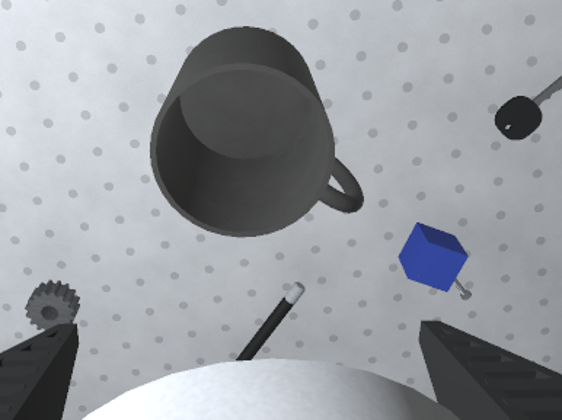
[INFO] gripper tip distance to the bolt (m): 0.361
[INFO] end effector lateral offset to the gear (m): 0.130 to the left
[INFO] the key sideways distance from gripper (m): 0.189 to the right
[INFO] remaining end effector advance to the gear (m): 0.277
[INFO] forward gripper travel left to the block (m): 0.253
